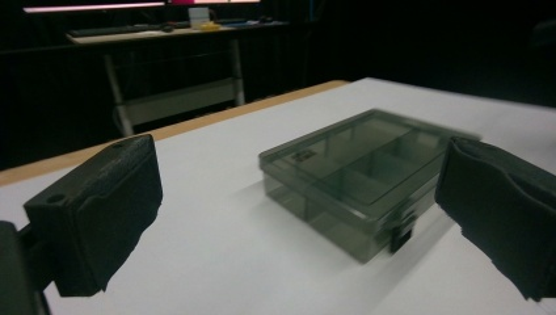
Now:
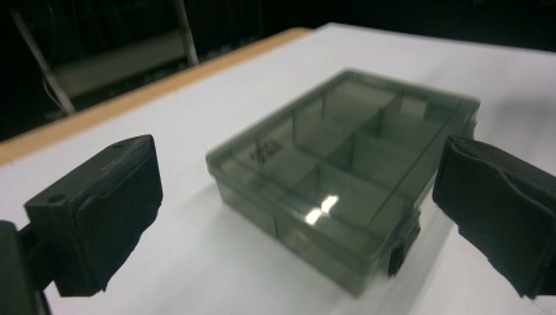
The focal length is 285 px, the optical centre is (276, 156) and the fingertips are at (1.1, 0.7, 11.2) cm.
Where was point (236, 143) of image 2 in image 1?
[282, 149]
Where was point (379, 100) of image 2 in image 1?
[398, 131]
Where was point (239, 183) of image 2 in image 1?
[282, 173]
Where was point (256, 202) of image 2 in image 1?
[292, 187]
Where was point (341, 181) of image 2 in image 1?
[358, 179]
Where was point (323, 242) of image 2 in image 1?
[339, 212]
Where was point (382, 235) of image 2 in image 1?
[383, 209]
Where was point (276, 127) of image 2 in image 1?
[312, 143]
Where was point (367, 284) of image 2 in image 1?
[372, 254]
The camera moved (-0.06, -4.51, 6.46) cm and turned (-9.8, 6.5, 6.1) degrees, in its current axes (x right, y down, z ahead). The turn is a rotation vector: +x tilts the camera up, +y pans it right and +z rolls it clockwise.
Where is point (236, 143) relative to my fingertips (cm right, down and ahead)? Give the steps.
Same point in image 1: (282, 149)
Lens distortion: small
Without the rotation = (282, 149) rotated by (9.8, -6.5, -6.1) degrees = (246, 101)
Disparity in y = 101 - 143 = -42 px
Pixels from centre = 101 - 156 = -55 px
Depth = (focal length × move down - pixels from centre × move ahead) / disparity = (285 × (-4.51) - (-55) × 6.46) / (-42) = (-1285.35 - (-355.3)) / (-42) = -930.05 / (-42) = 22.1 cm
Right of the camera = (x - centre x) × depth / focal length = (236 - 276) × 22.1 / 285 = -3.1 cm
Down from the camera = (y - centre y) × depth / focal length = (143 - 156) × 22.1 / 285 = -1.0 cm
From the fingertips = (right, down, depth) - fingertips = (-3.1, -1.0, 22.1) - (1.1, 0.7, 11.2) = (-4.2, -1.7, 10.9) cm
If I closed now, would that point be between the fingertips? no
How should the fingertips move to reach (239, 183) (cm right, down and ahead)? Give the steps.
Same point in image 1: (282, 173)
Lens distortion: small
Without the rotation = (282, 173) rotated by (9.8, -6.5, -6.1) degrees = (249, 125)
Disparity in y = 125 - 183 = -58 px
Pixels from centre = 125 - 156 = -31 px
Depth = (focal length × move down - pixels from centre × move ahead) / disparity = (285 × (-4.51) - (-31) × 6.46) / (-58) = (-1285.35 - (-200.26)) / (-58) = -1085.09 / (-58) = 18.7 cm
Right of the camera = (x - centre x) × depth / focal length = (239 - 276) × 18.7 / 285 = -2.4 cm
Down from the camera = (y - centre y) × depth / focal length = (183 - 156) × 18.7 / 285 = 1.8 cm
From the fingertips = (right, down, depth) - fingertips = (-2.4, 1.8, 18.7) - (1.1, 0.7, 11.2) = (-3.5, 1.1, 7.5) cm
If I closed now, would that point be between the fingertips? no
